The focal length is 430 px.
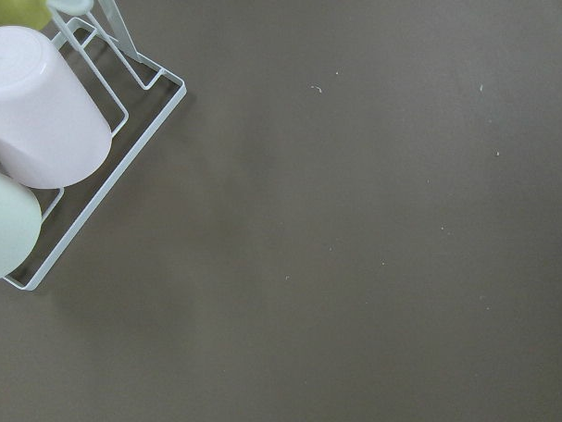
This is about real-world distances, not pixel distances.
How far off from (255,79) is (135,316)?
0.806 ft

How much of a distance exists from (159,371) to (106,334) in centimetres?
5.3

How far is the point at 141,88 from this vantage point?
1.338ft

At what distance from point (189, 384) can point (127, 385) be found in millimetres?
49

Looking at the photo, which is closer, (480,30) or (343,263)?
(343,263)

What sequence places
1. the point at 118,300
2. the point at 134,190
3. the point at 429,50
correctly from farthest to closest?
1. the point at 429,50
2. the point at 134,190
3. the point at 118,300

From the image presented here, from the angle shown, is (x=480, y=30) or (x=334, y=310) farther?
(x=480, y=30)

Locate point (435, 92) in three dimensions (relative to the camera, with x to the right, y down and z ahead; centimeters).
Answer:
(15.4, -11.9, 43.0)

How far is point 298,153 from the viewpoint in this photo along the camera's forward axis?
404 millimetres

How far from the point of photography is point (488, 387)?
36.3 cm

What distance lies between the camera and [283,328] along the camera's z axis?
1.192 feet

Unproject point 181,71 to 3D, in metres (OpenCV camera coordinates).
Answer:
(-0.097, -0.135, 0.417)

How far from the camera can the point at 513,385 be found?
0.364 m

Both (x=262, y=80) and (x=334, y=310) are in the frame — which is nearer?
(x=334, y=310)

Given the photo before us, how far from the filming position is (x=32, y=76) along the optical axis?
233 millimetres

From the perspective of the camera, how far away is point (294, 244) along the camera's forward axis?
382 millimetres

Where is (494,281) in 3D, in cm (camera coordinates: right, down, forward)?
(19.1, 6.3, 38.6)

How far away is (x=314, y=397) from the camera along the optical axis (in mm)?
351

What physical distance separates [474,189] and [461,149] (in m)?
0.041

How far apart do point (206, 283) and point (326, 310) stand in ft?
0.346

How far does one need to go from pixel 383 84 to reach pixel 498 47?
0.440ft

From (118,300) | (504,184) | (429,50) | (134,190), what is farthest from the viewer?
(429,50)

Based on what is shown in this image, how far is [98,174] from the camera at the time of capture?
1.258 ft
